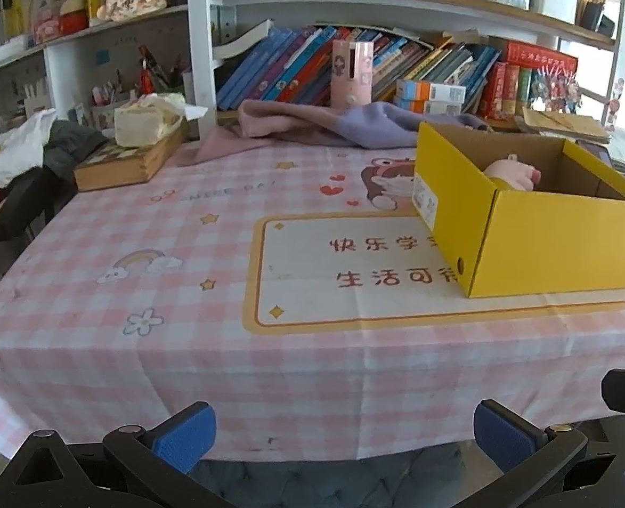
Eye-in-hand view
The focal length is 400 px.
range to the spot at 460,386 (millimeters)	351
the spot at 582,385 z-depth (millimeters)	364
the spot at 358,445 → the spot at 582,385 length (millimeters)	273
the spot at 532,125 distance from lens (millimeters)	676
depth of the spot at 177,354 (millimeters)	326
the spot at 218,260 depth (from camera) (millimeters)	434
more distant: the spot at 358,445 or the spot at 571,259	spot at 358,445
